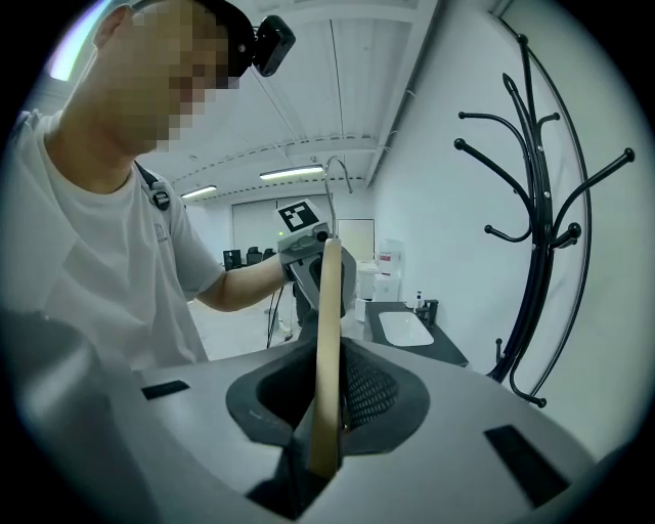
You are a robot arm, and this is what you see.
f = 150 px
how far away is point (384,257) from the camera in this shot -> Approximately 188.8 centimetres
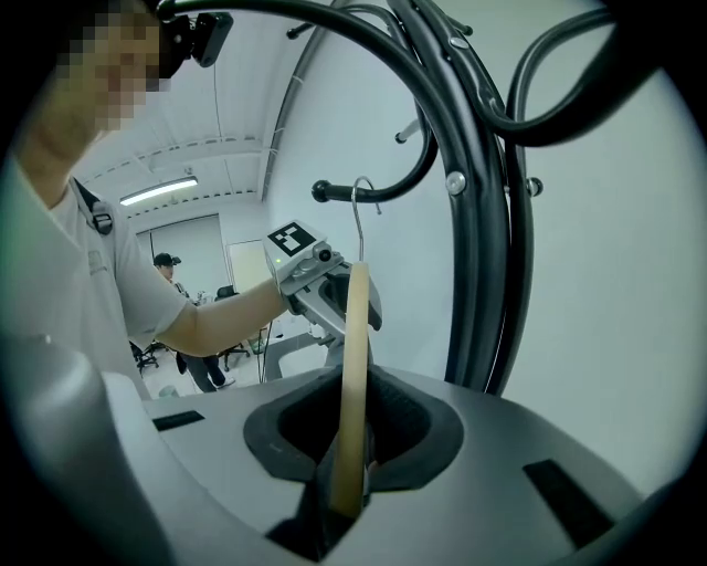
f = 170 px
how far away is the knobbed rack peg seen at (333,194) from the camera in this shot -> Approximately 13.7 centimetres
